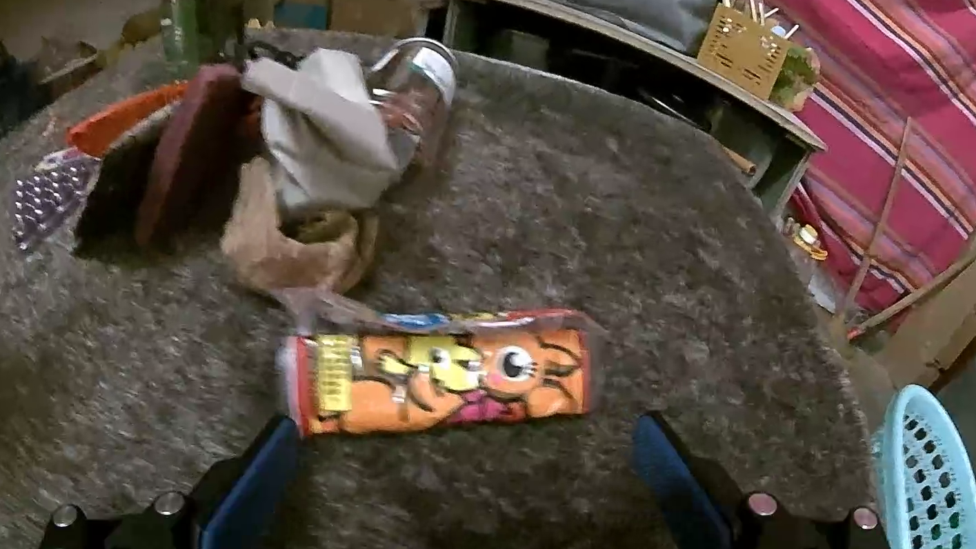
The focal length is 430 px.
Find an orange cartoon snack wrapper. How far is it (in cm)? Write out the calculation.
Pixel: (502, 367)
Edge pixels: (435, 315), (442, 425)
Size in the image = sqrt((442 - 435)^2 + (425 - 315)^2) = 110 px
Real size ≈ 3.4 cm
Distance = focal length * real size / size in the image = 430 * 3.4 / 110 = 13.3 cm
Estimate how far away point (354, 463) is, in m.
0.117
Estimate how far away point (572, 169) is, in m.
0.270
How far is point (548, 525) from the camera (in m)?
0.113
